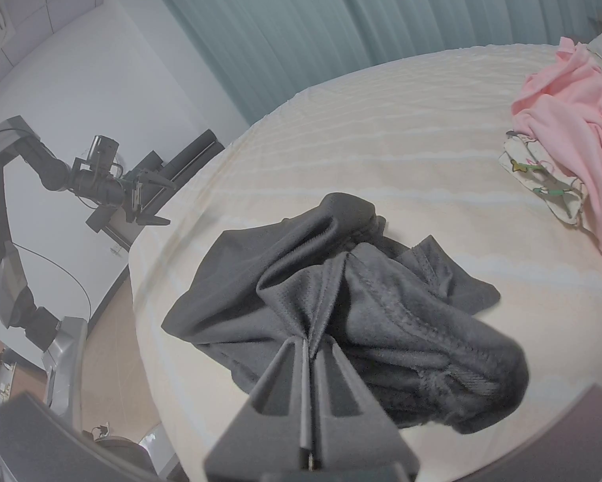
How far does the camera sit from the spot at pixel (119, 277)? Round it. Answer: It's roughly 193 cm from the lens.
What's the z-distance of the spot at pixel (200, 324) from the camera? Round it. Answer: That's 18 cm.
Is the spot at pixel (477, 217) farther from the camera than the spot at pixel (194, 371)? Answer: no
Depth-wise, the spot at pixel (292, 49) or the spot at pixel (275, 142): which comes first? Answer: I'd say the spot at pixel (275, 142).
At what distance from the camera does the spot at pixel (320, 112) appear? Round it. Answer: It's about 58 cm away.
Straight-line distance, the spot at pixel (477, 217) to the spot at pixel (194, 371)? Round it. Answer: ~32 cm
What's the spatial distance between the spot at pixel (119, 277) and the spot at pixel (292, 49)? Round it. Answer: I'd say 295 cm.
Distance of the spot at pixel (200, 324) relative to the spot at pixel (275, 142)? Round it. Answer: Somewhere around 55 cm.
